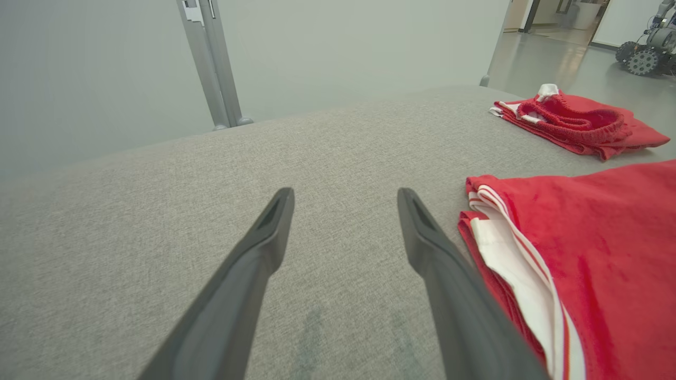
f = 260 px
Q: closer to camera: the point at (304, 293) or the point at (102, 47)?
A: The point at (304, 293).
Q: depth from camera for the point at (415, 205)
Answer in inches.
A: 3.7 inches.
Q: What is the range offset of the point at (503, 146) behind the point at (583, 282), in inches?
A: 5.8 inches.
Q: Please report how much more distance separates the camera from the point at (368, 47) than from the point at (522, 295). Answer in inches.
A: 23.5 inches.
